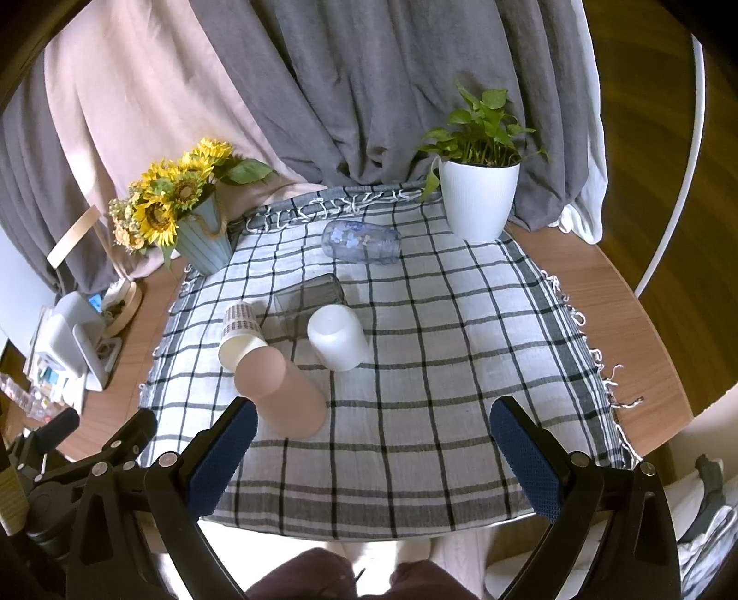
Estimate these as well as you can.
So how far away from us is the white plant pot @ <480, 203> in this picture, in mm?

~412 mm

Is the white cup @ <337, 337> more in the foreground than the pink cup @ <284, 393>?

Nope

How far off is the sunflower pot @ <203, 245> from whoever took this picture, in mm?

~492 mm

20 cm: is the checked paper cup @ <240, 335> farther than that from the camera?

Yep

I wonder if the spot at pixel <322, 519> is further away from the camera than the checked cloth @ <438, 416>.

Nope

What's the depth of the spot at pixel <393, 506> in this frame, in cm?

~24.5 cm

